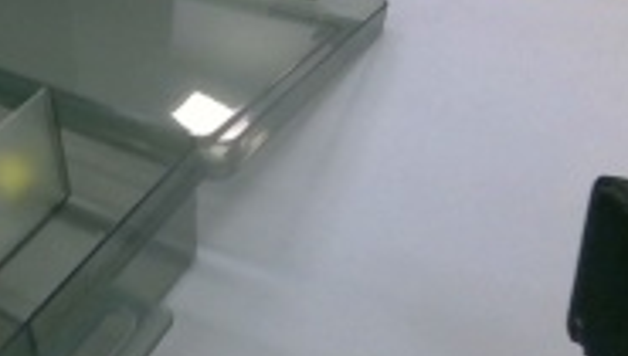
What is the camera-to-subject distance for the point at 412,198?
0.750 ft

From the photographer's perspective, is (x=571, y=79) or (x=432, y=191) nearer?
(x=432, y=191)

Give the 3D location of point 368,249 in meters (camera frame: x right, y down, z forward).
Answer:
(0.014, 0.020, 0.212)

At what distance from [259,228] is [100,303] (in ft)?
0.232

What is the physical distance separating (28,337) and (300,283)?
0.084 metres

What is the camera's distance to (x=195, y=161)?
175 mm

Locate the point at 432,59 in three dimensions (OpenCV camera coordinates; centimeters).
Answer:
(4.2, -4.4, 28.5)

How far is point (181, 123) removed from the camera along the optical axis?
0.248m

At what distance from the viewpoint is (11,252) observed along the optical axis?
0.646ft

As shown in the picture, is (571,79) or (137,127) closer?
(137,127)

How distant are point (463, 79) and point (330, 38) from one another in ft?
0.163

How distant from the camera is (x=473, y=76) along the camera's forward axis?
10.93 inches

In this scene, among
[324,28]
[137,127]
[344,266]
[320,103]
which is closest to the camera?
[137,127]

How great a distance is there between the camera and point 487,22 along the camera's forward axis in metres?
0.306

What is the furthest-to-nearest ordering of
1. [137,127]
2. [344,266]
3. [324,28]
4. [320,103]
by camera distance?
[324,28] → [320,103] → [344,266] → [137,127]

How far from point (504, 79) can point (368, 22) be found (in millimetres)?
52

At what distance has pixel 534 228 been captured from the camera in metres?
0.223

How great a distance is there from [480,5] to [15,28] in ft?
0.628

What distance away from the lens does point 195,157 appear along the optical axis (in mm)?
175

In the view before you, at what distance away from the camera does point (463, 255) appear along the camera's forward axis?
0.212 m

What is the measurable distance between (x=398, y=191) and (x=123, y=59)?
11.8 centimetres

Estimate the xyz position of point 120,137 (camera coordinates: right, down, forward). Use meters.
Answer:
(-0.051, -0.011, 0.189)
